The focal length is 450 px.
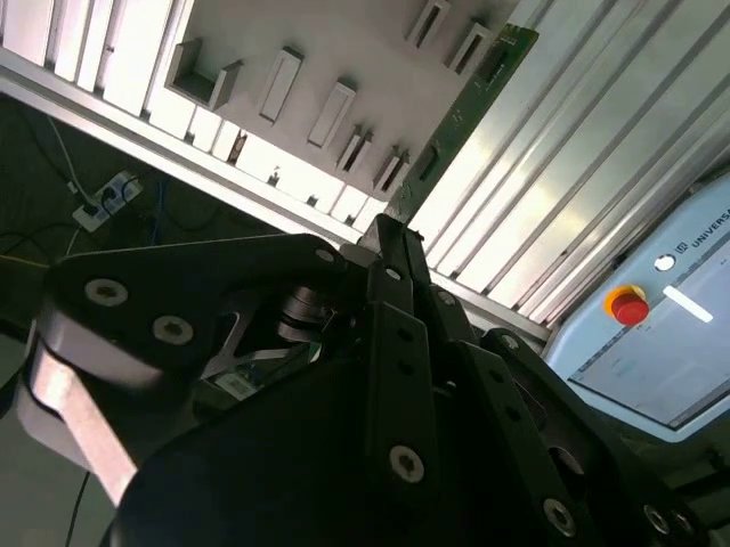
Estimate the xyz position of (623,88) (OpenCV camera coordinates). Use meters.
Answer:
(0.209, -0.146, 0.359)

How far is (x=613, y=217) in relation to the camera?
0.42 m

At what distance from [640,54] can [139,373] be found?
0.41 metres

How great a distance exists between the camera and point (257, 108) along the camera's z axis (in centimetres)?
35.9

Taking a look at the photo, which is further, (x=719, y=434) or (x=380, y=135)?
(x=719, y=434)

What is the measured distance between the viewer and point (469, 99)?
0.17 meters

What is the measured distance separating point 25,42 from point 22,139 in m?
1.12

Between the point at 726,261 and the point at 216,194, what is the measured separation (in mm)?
466

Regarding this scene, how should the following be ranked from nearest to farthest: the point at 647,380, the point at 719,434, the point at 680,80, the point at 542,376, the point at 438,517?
the point at 438,517
the point at 542,376
the point at 680,80
the point at 647,380
the point at 719,434

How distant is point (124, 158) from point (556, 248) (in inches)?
47.65

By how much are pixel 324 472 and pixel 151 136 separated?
0.40 metres

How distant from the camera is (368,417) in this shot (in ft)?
0.23

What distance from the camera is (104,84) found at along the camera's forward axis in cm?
37.6

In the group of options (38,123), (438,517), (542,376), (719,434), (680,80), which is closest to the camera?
(438,517)

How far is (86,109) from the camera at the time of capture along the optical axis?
38.4 cm

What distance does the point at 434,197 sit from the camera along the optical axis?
1.359ft

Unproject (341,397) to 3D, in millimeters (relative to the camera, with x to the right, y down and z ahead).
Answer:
(-4, 23, 80)

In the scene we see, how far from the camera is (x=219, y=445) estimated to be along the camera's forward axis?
6.2 centimetres

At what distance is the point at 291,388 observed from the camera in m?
0.08

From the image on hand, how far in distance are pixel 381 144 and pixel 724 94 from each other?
27.7 cm

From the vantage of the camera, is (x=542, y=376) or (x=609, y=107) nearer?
(x=542, y=376)

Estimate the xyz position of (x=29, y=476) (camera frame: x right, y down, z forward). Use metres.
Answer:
(-1.017, 0.630, 1.360)
